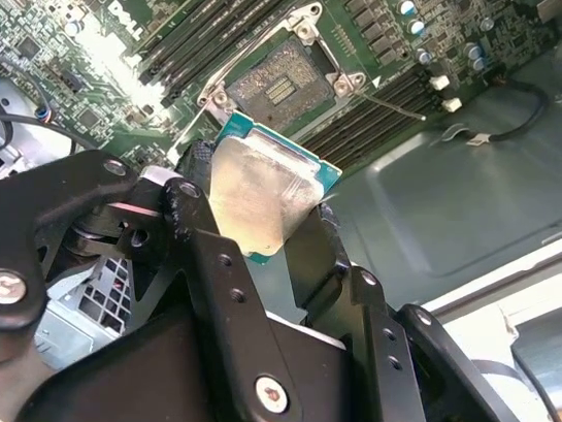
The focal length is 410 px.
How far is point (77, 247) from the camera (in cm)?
9.7
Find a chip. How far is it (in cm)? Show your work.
Pixel: (286, 86)
Edges: (260, 62), (300, 116)
Apparent span = √((300 − 260)² + (116 − 62)²) = 67 px
True span ≈ 4.7 cm
Distance from the camera = focal length × true span / apparent span = 410 × 4.7 / 67 = 28.8 cm
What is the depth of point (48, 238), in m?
0.082
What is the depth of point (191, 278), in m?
0.083
